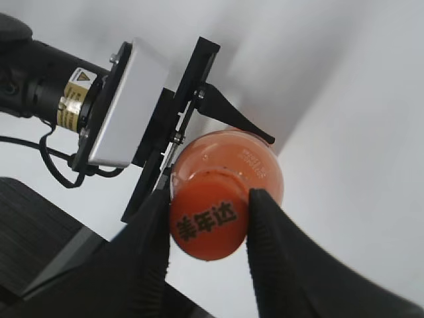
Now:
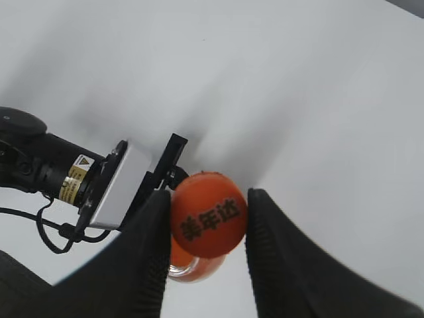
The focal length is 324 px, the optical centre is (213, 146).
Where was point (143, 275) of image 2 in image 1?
on the gripper
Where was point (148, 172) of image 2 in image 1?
[165, 90]
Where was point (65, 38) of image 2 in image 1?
out of view
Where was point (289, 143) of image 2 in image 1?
[355, 50]
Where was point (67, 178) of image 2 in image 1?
[62, 99]
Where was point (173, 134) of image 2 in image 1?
[201, 38]
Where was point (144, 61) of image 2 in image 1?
out of view
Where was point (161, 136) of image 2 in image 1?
[186, 46]
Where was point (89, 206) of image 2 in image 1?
[86, 137]
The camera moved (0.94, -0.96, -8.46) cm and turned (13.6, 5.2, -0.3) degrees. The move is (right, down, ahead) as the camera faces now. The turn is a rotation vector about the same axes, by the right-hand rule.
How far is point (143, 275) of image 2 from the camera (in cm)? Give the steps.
In image 1: it moves with the camera, so can't triangulate
Depth ~ 7.3 cm
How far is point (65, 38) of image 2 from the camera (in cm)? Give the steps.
In image 1: out of view, so can't triangulate
Depth ~ 48.3 cm
